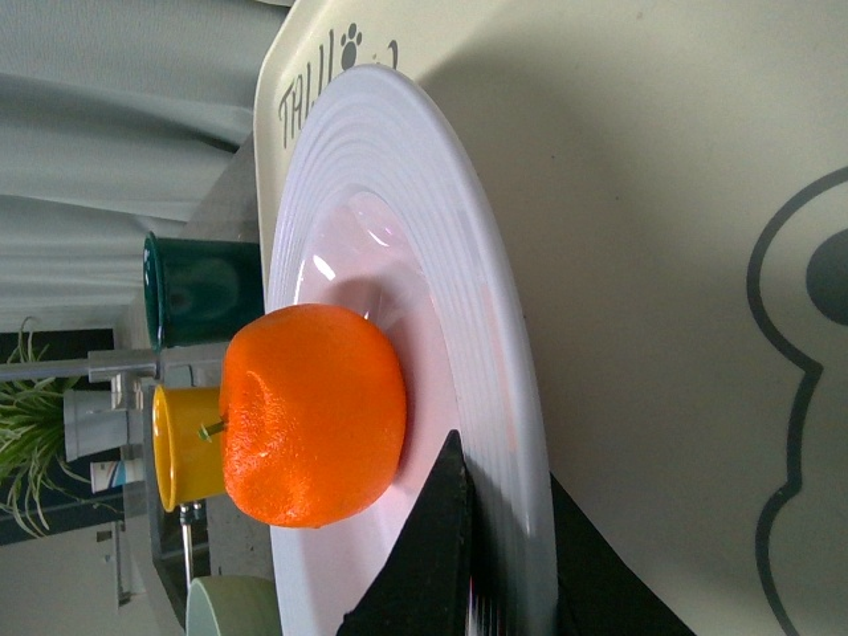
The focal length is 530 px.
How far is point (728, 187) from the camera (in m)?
0.099
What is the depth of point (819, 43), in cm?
8.6
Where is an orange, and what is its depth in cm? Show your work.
Pixel: (312, 410)
Endpoints: (313, 305), (313, 526)
Apparent span = 526 − 305 = 221 px
True span ≈ 6.7 cm
Depth = focal length × true span ÷ apparent span = 530 × 6.7 ÷ 221 = 16.1 cm
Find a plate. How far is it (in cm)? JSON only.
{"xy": [490, 333], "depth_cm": 7.1}
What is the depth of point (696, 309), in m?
0.105
